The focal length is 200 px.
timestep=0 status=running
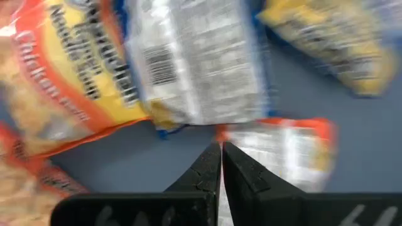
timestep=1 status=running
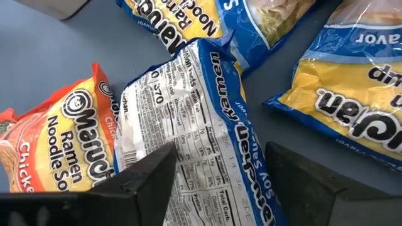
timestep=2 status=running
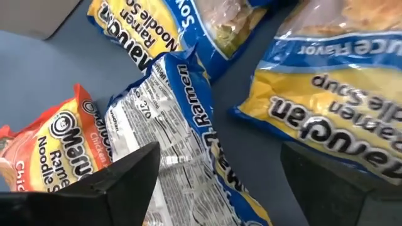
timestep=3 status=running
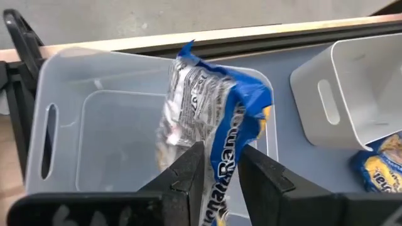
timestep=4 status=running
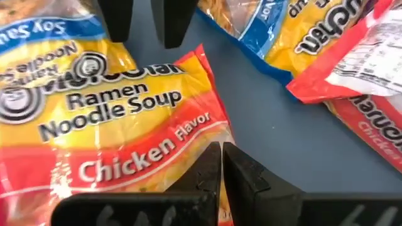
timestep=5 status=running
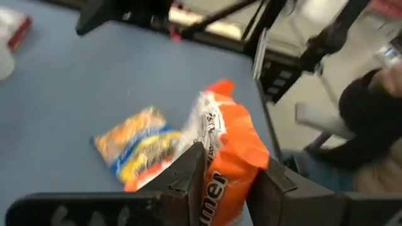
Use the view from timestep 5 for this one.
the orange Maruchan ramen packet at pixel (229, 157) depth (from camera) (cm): 7.6
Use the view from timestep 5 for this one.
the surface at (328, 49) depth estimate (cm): 66.8
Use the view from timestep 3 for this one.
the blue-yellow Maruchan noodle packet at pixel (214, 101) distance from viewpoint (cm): 10.2
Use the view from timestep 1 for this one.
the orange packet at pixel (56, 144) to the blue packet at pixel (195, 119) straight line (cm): 10.7
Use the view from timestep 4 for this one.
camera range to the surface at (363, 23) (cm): 12.6
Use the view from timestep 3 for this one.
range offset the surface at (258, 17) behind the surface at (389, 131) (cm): 104.0
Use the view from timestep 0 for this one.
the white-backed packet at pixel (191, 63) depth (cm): 16.0
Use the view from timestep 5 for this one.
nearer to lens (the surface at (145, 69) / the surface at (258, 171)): surface at (258, 171)
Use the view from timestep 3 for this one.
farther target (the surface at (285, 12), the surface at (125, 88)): surface at (285, 12)
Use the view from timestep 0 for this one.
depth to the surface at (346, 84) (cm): 19.1
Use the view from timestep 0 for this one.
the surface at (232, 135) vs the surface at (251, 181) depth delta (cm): 12.2
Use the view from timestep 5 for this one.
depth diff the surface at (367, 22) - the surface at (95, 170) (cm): 387.1
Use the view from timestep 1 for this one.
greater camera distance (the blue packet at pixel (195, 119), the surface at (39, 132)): surface at (39, 132)
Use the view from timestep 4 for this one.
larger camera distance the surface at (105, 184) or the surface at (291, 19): surface at (291, 19)
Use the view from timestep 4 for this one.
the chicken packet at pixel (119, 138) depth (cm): 10.5
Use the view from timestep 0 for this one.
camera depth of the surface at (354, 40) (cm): 16.7
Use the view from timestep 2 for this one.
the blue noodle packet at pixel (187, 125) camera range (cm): 11.8
